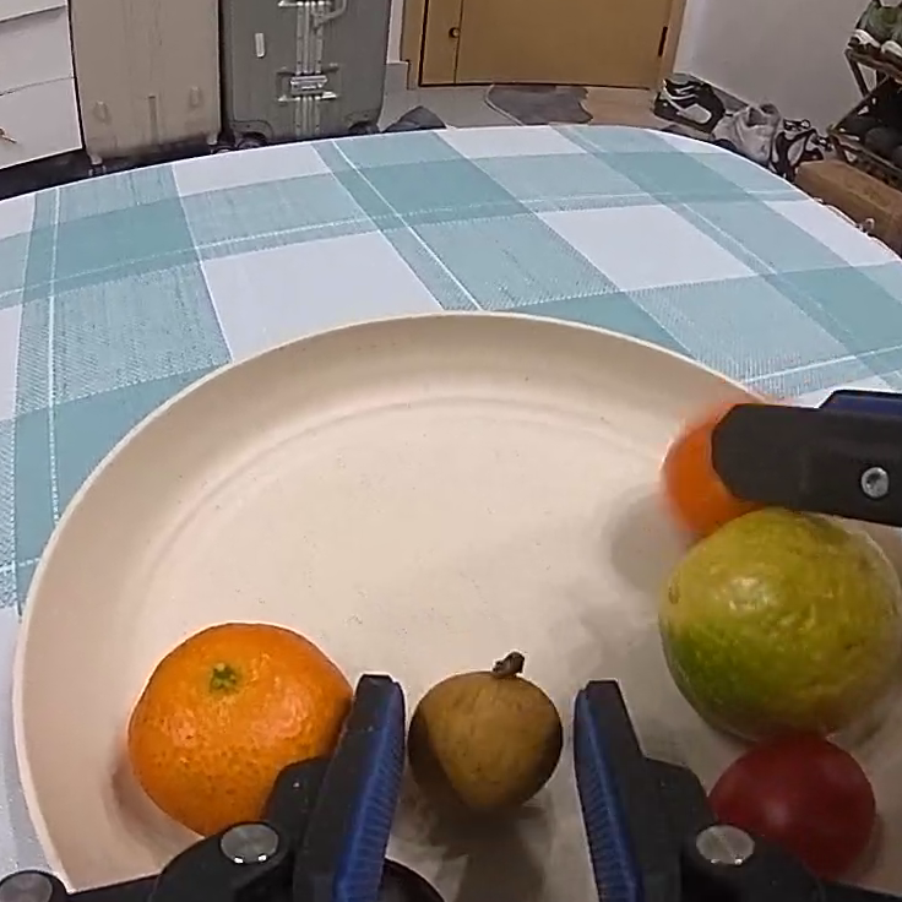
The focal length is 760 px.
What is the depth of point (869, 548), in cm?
14.4
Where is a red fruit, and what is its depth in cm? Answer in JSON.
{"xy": [793, 800], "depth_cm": 13.3}
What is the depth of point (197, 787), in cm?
11.9
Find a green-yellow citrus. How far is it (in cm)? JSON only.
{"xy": [783, 623], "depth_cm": 13.6}
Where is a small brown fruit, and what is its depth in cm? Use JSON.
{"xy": [487, 745], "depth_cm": 12.8}
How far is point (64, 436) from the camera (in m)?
0.23
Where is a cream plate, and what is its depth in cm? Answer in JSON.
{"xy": [389, 498], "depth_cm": 21.2}
